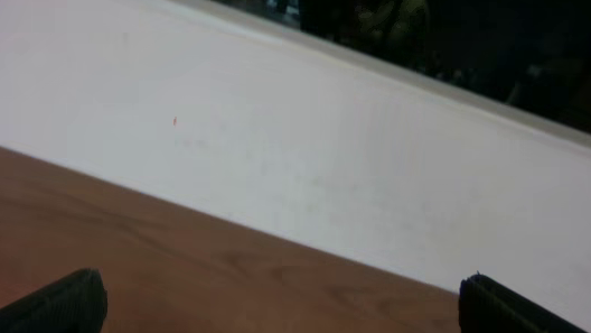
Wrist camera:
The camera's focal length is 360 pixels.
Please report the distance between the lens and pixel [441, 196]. 675mm
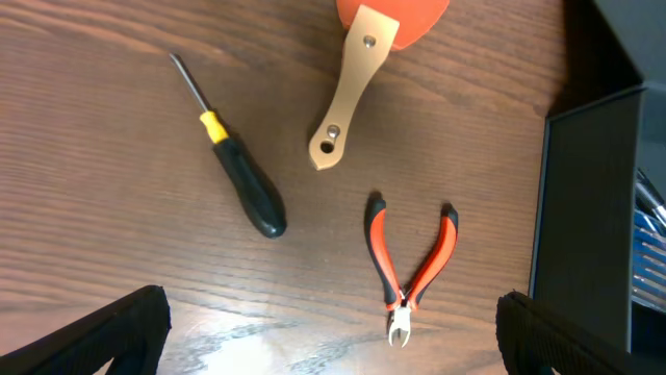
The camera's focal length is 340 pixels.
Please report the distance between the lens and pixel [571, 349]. 67mm
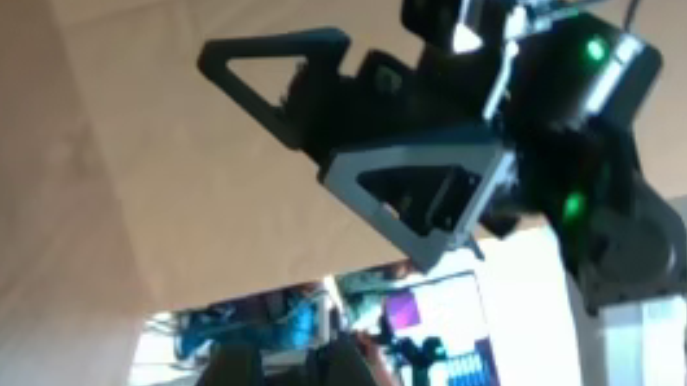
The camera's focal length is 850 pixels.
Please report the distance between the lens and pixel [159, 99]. 1037mm
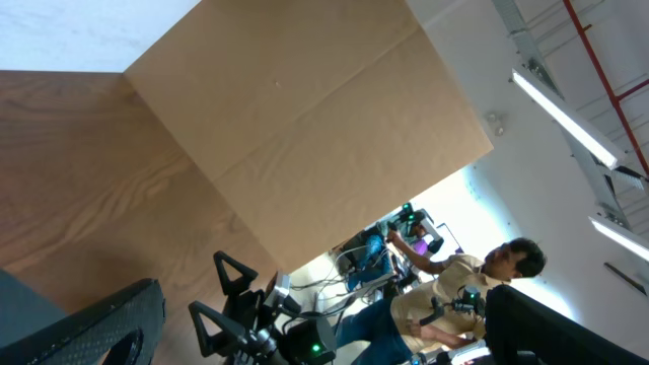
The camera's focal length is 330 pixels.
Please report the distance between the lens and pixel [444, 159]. 986mm
